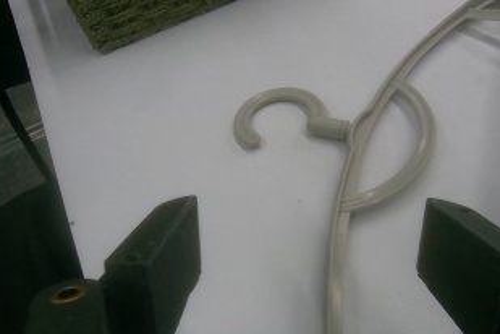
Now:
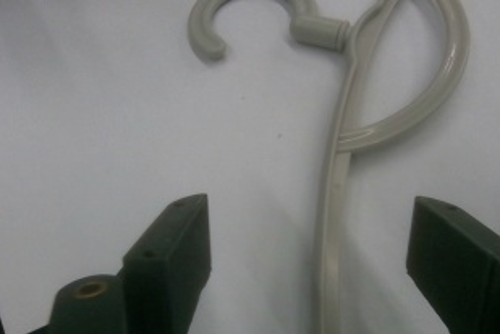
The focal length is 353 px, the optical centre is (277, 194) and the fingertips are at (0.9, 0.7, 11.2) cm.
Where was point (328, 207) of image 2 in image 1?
[333, 251]
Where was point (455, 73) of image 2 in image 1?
[428, 150]
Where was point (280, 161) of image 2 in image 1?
[299, 219]
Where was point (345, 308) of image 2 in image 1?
[348, 325]
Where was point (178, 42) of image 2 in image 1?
[227, 136]
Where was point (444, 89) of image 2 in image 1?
[420, 162]
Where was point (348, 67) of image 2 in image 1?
[348, 151]
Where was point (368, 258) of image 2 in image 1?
[364, 288]
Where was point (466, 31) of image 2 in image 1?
[433, 121]
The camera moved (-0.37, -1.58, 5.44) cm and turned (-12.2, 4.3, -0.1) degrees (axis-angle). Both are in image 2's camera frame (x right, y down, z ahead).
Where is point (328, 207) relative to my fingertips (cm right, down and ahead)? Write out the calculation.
Match in image 1: (333, 251)
Lens distortion: small
Without the rotation = (333, 251) rotated by (12.2, -4.3, 0.1) degrees = (306, 175)
Shift in y = 175 − 207 = -32 px
Pixels from centre = 175 − 194 = -19 px
Depth = (focal length × move down − pixels from centre × move ahead) ÷ shift = (353 × (-1.58) − (-19) × 5.44) ÷ (-32) = (-557.74 − (-103.36)) ÷ (-32) = -454.38 ÷ (-32) = 14.2 cm
Right of the camera = (x − centre x) × depth ÷ focal length = (328 − 277) × 14.2 ÷ 353 = 2.1 cm
Down from the camera = (y − centre y) × depth ÷ focal length = (207 − 194) × 14.2 ÷ 353 = 0.5 cm
From the fingertips = (right, down, depth) − fingertips = (2.1, 0.5, 14.2) − (0.9, 0.7, 11.2) = (1.2, -0.2, 3.0) cm
Is that point where the fingertips would close? no
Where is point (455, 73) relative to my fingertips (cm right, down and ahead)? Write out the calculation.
Match in image 1: (428, 150)
Lens distortion: small
Without the rotation = (428, 150) rotated by (12.2, -4.3, 0.1) degrees = (404, 73)
Shift in x = 404 − 455 = -51 px
Pixels from centre = 404 − 277 = 127 px
Depth = (focal length × move right − pixels from centre × move ahead) ÷ shift = (353 × (-0.37) − 127 × 5.44) ÷ (-51) = (-130.61 − 690.88) ÷ (-51) = -821.49 ÷ (-51) = 16.1 cm
Right of the camera = (x − centre x) × depth ÷ focal length = (455 − 277) × 16.1 ÷ 353 = 8.1 cm
Down from the camera = (y − centre y) × depth ÷ focal length = (73 − 194) × 16.1 ÷ 353 = -5.5 cm
From the fingertips = (right, down, depth) − fingertips = (8.1, -5.5, 16.1) − (0.9, 0.7, 11.2) = (7.2, -6.2, 4.9) cm
Is that point where the fingertips would close? no
